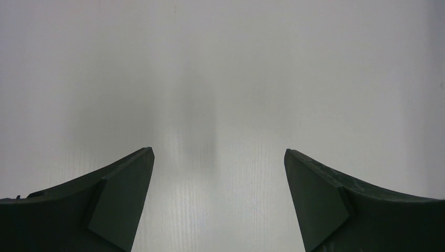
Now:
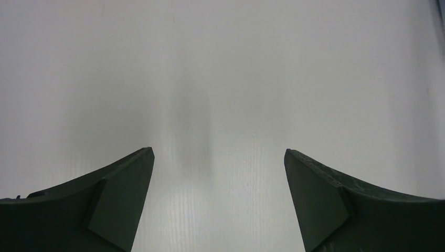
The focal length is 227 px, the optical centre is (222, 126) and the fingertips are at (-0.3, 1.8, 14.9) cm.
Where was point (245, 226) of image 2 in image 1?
[248, 224]
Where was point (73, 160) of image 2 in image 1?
[76, 157]
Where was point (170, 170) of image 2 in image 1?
[172, 168]
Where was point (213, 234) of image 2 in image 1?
[216, 233]
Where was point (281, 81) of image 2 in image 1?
[286, 77]
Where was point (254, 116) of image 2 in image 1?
[258, 112]
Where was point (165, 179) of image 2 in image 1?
[166, 176]
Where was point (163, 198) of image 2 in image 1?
[165, 196]
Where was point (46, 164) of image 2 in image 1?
[48, 162]
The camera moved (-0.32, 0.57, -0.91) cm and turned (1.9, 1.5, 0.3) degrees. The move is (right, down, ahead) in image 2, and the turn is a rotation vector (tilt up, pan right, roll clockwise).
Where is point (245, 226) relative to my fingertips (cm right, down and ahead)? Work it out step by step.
Match in image 1: (248, 224)
Lens distortion: small
With the camera's turn undone = (248, 224) rotated by (-1.9, -1.5, -0.3) degrees = (243, 233)
Parallax in y = 233 - 226 = 7 px, too small to triangulate
Depth ≈ 30.8 cm
Right of the camera = (x - centre x) × depth / focal length = (245 - 222) × 30.8 / 227 = 3.1 cm
Down from the camera = (y - centre y) × depth / focal length = (226 - 126) × 30.8 / 227 = 13.6 cm
From the fingertips = (right, down, depth) - fingertips = (3.1, 13.6, 30.8) - (-0.3, 1.8, 14.9) = (3.4, 11.8, 15.9) cm
Would closing now pinch that exact spot? no
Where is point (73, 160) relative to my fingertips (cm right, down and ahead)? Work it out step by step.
Match in image 1: (76, 157)
Lens distortion: small
With the camera's turn undone = (76, 157) rotated by (-1.9, -1.5, -0.3) degrees = (67, 166)
Parallax in x = 67 - 73 = -6 px, too small to triangulate
Depth ≈ 25.8 cm
Right of the camera ≈ -17.1 cm
Down from the camera ≈ 3.9 cm
From the fingertips = (right, down, depth) - fingertips = (-17.1, 3.9, 25.8) - (-0.3, 1.8, 14.9) = (-16.8, 2.1, 10.9) cm
Would closing now pinch that exact spot? no
